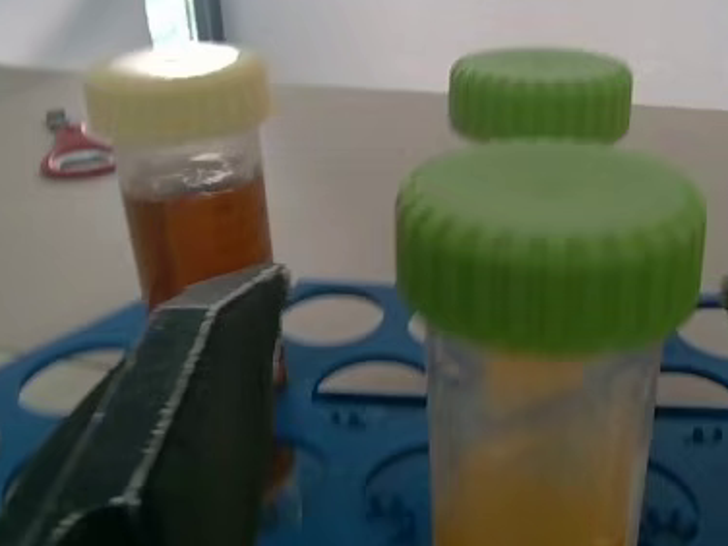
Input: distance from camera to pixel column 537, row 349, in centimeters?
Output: It's roughly 7.7 cm from the lens.
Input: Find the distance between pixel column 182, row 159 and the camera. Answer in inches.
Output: 5.8 in or so.
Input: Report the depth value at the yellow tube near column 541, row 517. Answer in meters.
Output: Estimated at 0.093 m.
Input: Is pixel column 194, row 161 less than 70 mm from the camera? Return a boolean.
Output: False
